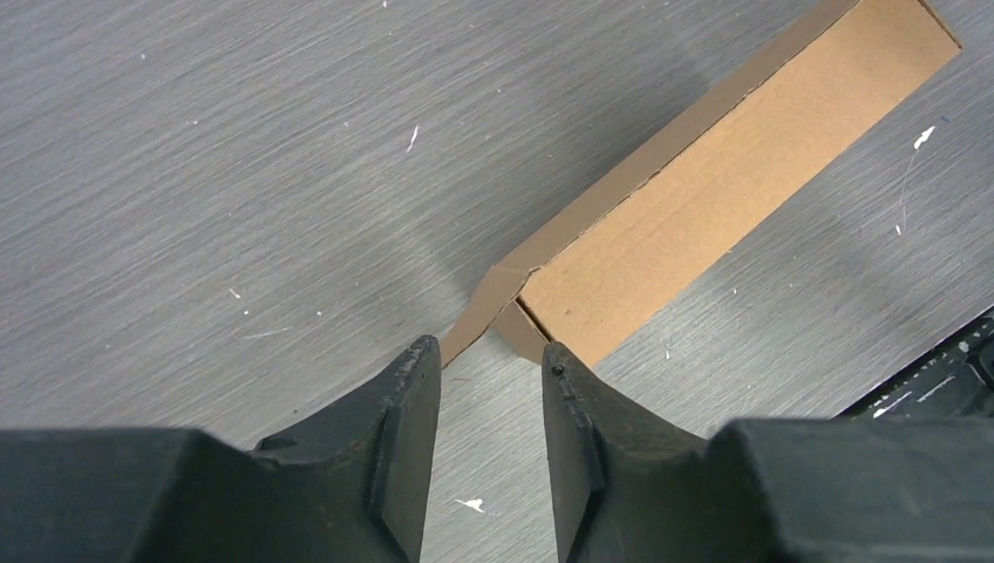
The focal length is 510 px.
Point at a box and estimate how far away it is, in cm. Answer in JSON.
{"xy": [594, 272], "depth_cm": 22.4}
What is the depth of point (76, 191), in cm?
39.4
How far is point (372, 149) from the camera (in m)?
0.413
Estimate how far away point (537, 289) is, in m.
0.220
